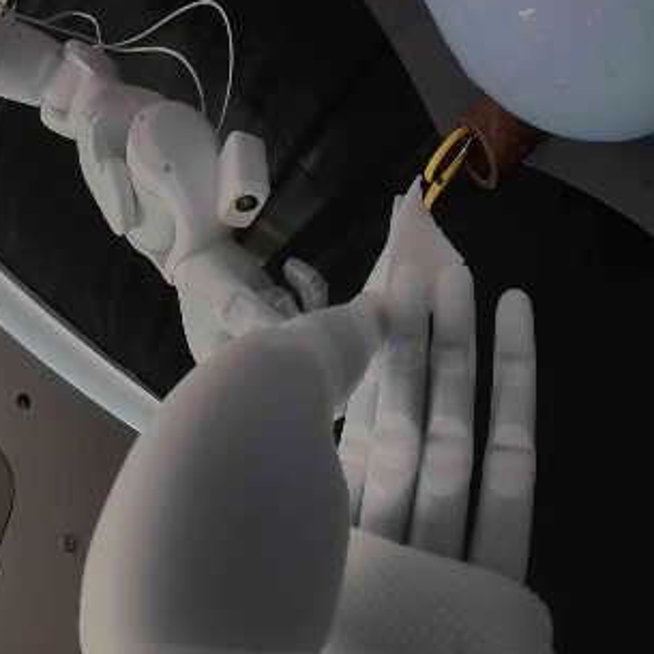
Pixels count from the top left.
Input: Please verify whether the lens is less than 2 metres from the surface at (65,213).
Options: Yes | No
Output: Yes
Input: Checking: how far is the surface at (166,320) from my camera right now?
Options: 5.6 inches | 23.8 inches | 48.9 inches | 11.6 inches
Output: 48.9 inches
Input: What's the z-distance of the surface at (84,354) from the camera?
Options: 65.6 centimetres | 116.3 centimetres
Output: 116.3 centimetres
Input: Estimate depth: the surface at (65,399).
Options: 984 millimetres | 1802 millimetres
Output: 984 millimetres
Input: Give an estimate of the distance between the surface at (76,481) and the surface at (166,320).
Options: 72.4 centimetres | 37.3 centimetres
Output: 72.4 centimetres
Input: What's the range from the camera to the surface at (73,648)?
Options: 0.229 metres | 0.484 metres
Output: 0.484 metres
